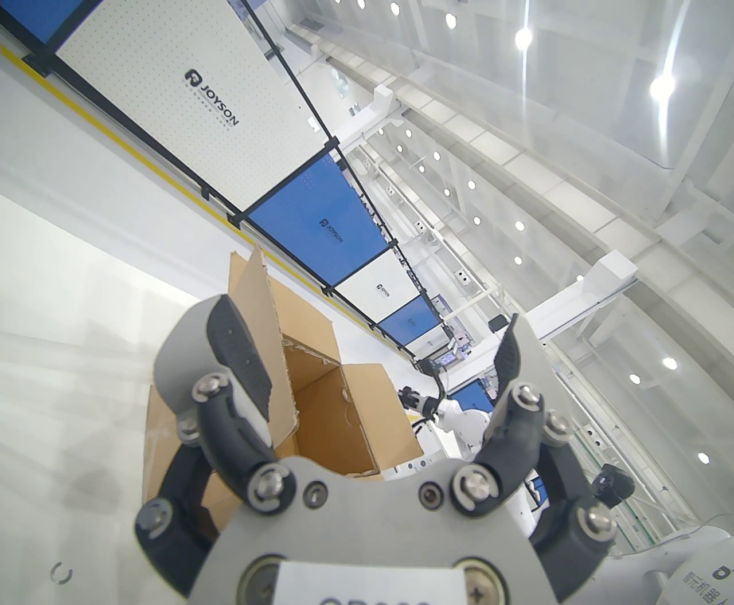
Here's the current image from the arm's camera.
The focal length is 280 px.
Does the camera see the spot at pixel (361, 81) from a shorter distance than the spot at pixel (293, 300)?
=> no
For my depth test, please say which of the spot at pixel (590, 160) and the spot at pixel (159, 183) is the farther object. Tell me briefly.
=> The spot at pixel (590, 160), I'd say.
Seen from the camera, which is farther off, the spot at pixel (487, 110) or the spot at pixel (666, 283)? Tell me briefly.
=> I'd go with the spot at pixel (487, 110).
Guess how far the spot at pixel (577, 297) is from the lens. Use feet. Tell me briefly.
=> About 23.2 ft.
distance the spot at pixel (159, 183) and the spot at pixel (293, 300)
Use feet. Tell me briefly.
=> The distance is about 6.5 ft.
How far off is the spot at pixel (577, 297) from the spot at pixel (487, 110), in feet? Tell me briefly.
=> Best guess: 20.1 ft.
